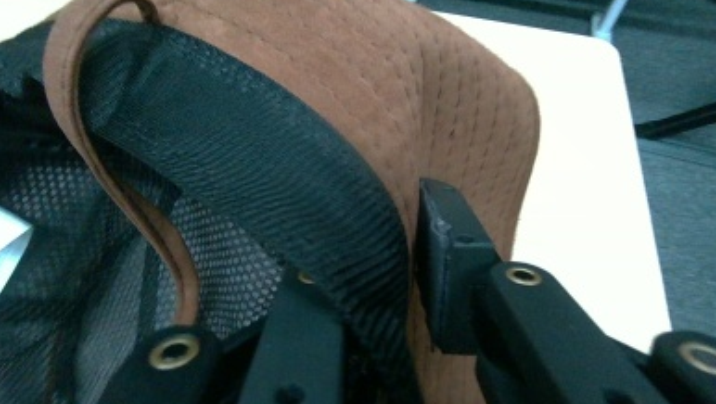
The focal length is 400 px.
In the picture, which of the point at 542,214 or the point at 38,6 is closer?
the point at 542,214

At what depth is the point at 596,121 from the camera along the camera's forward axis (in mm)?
347

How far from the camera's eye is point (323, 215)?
0.07 meters

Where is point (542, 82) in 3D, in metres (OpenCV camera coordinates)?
(0.174, -0.113, 0.378)

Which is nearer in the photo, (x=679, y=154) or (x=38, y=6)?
(x=38, y=6)

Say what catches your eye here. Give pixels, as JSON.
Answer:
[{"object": "mesh band", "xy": [269, 156]}, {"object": "leather cord", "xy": [162, 223]}]

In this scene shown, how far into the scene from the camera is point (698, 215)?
1.04 m

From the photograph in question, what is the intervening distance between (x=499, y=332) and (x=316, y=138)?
4.8 cm

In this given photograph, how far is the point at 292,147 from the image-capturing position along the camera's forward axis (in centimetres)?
7.9

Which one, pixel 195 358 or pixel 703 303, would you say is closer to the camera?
pixel 195 358

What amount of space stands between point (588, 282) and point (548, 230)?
1.63 inches

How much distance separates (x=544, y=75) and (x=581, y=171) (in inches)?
4.78

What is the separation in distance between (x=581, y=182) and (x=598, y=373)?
0.29 metres

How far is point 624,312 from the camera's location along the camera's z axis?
24.7 centimetres

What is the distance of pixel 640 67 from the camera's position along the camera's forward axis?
4.620ft

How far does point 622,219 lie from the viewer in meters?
0.29

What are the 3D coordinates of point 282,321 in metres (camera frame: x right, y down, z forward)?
(-0.012, 0.019, 0.063)

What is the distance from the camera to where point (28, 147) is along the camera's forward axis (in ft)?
0.38
